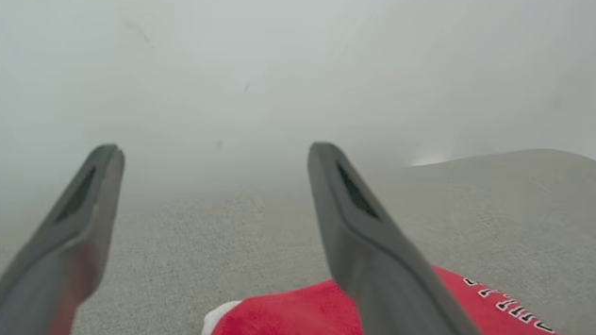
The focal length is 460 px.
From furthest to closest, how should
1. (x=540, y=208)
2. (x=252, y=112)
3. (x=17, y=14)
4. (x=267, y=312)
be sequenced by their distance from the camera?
(x=252, y=112) > (x=540, y=208) > (x=17, y=14) > (x=267, y=312)

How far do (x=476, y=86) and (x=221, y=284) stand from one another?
0.65 m

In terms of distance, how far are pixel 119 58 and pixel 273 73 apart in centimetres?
21.0

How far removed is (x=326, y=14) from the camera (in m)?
0.62

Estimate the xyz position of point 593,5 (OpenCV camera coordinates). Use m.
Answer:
(0.499, -0.278, 0.859)

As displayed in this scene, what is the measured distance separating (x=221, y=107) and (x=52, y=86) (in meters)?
0.22

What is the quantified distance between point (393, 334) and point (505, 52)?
846mm

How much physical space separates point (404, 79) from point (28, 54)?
1.767ft

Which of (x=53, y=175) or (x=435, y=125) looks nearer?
(x=53, y=175)

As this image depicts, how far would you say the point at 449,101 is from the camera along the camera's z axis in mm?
826

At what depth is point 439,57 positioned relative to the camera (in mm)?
758

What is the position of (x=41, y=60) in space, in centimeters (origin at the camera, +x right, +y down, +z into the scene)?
(-28.3, -11.5, 47.2)

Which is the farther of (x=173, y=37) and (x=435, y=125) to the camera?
(x=435, y=125)

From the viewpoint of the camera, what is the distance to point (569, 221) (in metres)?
0.52

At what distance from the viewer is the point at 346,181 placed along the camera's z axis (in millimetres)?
94

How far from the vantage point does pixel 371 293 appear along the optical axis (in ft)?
0.26

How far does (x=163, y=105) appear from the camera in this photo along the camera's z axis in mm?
578

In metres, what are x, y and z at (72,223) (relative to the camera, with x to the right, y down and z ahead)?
(-0.039, 0.010, 0.078)

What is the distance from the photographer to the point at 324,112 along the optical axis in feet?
2.34

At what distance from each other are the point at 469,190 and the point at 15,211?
533mm

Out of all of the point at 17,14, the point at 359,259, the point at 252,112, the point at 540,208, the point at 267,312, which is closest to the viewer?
the point at 359,259

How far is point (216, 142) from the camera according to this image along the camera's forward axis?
2.139ft
